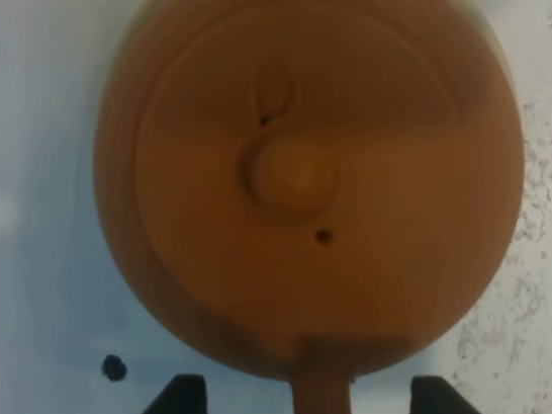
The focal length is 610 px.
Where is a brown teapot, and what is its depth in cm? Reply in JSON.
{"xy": [307, 182], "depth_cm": 10.1}
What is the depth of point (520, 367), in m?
0.178
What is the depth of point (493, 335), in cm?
17.7
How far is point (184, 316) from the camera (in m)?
0.116
